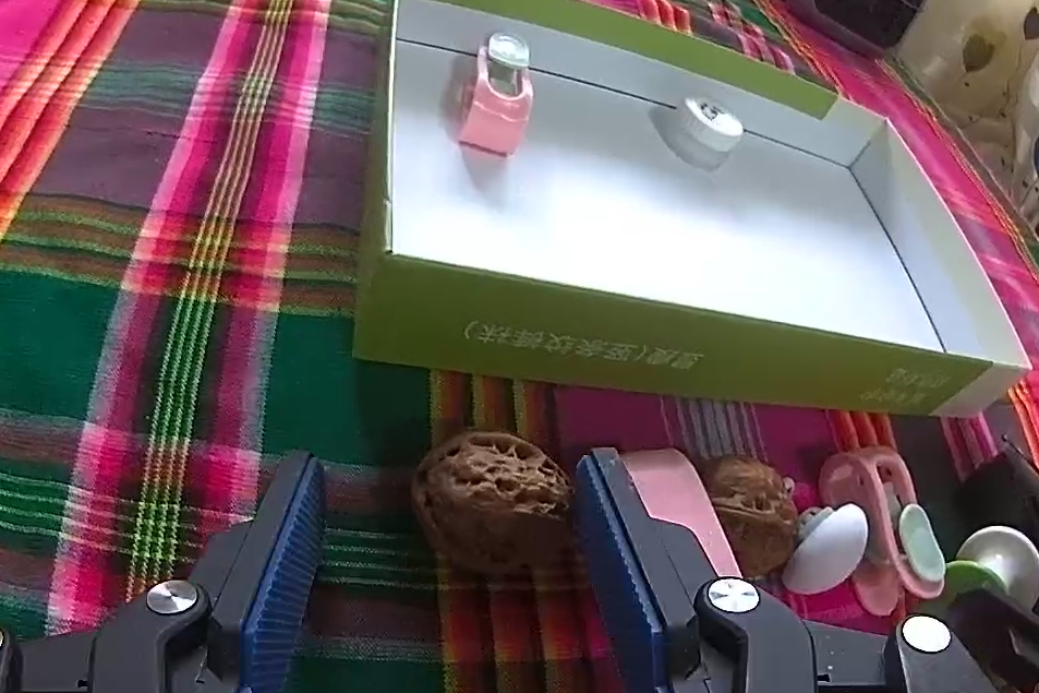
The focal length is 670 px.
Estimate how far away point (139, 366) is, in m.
0.14
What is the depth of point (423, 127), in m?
0.21
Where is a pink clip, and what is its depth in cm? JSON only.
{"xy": [494, 122], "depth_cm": 20.1}
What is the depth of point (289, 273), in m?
0.16
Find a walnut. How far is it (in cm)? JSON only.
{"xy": [488, 497], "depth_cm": 12.1}
